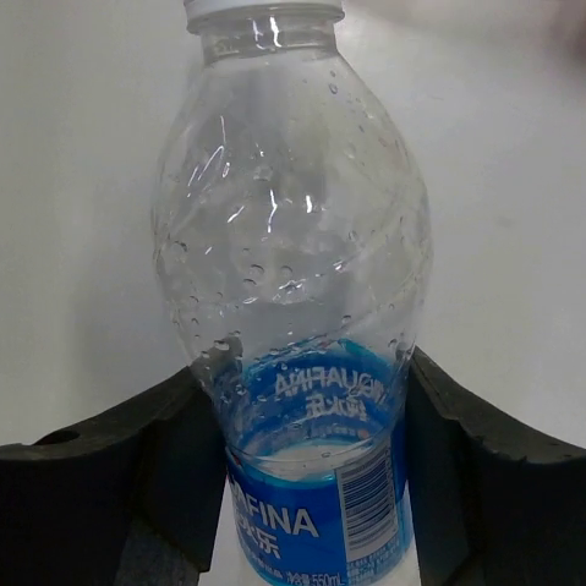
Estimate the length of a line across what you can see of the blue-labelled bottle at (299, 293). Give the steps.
Actual size ≈ 9.7 cm
Edges: (164, 293), (423, 293)
Apparent size = 423 - 164 = 259 px
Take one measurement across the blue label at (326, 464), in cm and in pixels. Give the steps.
Actual size ≈ 4.0 cm
Edges: (229, 470), (404, 461)
Apparent size = √((404 - 229)² + (470 - 461)²) = 175 px
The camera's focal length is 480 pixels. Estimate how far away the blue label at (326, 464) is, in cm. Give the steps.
Distance = focal length · actual size / apparent size = 480 · 4.0 / 175 = 11.0 cm
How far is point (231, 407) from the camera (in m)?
0.103
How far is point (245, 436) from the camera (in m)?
0.101
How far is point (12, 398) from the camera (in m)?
0.184
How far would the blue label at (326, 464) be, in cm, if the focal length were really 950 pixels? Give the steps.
Distance = focal length · actual size / apparent size = 950 · 4.0 / 175 = 21.7 cm
